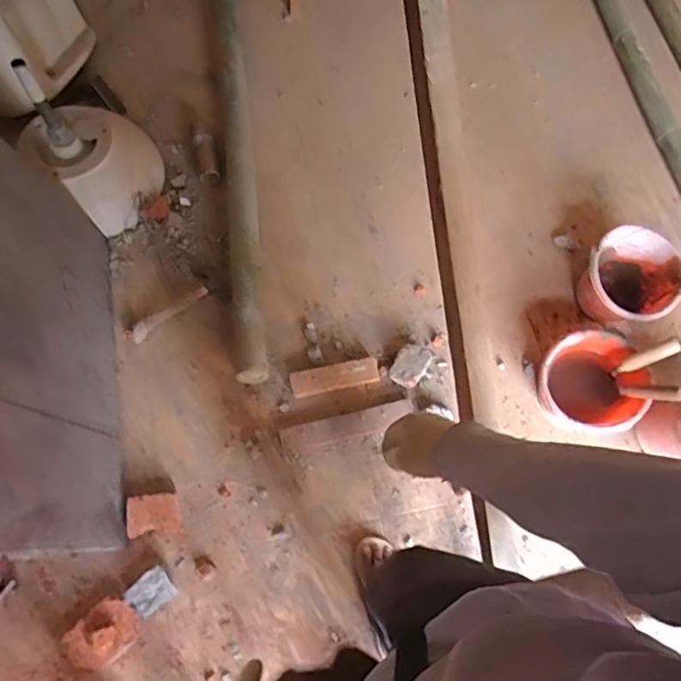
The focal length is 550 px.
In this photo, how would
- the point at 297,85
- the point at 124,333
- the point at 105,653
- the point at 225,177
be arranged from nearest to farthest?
the point at 105,653
the point at 124,333
the point at 225,177
the point at 297,85

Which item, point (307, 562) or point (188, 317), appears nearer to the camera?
point (307, 562)

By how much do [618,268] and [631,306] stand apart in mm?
106

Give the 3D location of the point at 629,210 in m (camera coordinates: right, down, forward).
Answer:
(0.849, -0.382, 1.618)

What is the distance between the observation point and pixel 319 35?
1.77m

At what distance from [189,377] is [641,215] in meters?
1.36

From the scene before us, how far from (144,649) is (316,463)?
20.68 inches

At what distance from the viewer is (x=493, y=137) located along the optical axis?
1653 millimetres

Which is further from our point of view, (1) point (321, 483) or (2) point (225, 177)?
(2) point (225, 177)

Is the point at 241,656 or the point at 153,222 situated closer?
the point at 241,656

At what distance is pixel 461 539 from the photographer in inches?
49.07

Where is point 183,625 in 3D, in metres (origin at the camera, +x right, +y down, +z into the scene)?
(-0.337, 0.610, 1.176)

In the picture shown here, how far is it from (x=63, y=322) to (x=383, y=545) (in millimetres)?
851

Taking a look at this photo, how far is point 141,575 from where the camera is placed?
119.9 cm

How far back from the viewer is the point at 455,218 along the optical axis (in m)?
1.55

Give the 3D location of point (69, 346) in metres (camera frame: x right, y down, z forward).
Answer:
(-0.580, 0.014, 1.178)

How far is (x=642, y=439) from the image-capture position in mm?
1251

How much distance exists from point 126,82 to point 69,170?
1.601ft

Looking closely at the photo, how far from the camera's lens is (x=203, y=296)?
4.686 ft

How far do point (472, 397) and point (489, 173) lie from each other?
40.59 inches

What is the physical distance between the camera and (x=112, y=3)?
1.84 meters

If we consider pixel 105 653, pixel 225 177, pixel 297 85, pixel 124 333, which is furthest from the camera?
pixel 297 85

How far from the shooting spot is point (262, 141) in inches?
62.38
